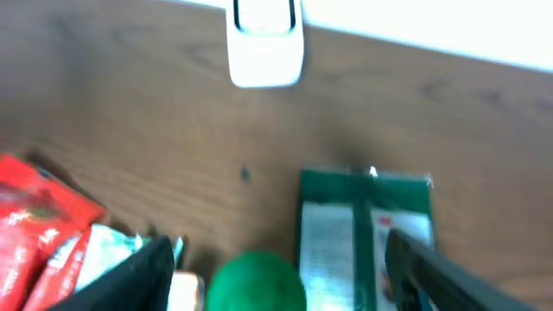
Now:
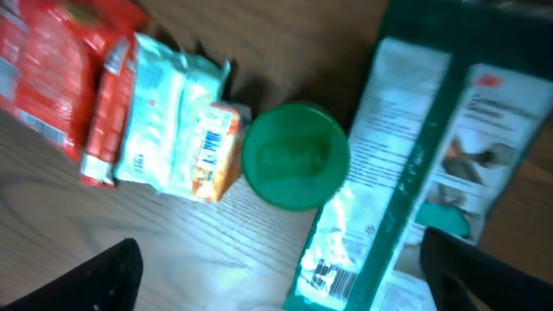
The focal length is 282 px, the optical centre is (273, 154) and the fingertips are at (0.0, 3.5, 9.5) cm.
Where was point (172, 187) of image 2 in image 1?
out of view
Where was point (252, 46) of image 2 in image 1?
[201, 222]
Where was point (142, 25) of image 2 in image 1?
[98, 217]
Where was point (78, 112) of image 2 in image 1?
out of view
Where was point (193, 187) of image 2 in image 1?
out of view
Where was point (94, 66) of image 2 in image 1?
[38, 261]
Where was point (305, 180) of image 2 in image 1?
out of view
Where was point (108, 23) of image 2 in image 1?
[66, 218]
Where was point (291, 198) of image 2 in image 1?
out of view
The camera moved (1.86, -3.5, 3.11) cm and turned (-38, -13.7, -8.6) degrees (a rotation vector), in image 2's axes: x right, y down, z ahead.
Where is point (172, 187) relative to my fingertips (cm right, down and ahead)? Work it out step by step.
In image 1: out of view, so can't triangulate
Depth by eye ~ 25.4 cm
Right of the camera ~ -9.2 cm
Down from the camera ~ 3.1 cm
Offset = (right, down, depth) - fingertips = (-9.2, 3.1, 25.4) - (0.0, 3.5, 9.5) = (-9.2, -0.4, 15.9) cm
Is that point where the fingertips would close? no
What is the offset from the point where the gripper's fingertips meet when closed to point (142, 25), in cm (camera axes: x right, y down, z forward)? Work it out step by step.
In image 1: (98, 217)
Lens distortion: small
Without the rotation = (98, 217) rotated by (38, 13.7, 8.6) degrees = (177, 1)
Parallax in x = 177 - 142 = 35 px
Pixels from centre = 177 - 273 = -96 px
Depth = (focal length * move right - pixels from centre * move ahead) / parallax = (282 * 1.86 - (-96) * 3.11) / 35 = (524.52 - (-298.56)) / 35 = 823.08 / 35 = 23.5 cm
Right of the camera ~ -11.1 cm
Down from the camera ~ -10.9 cm
Offset = (right, down, depth) - fingertips = (-11.1, -10.9, 23.5) - (0.0, 3.5, 9.5) = (-11.1, -14.4, 14.0) cm
Is that point where the fingertips would close? no
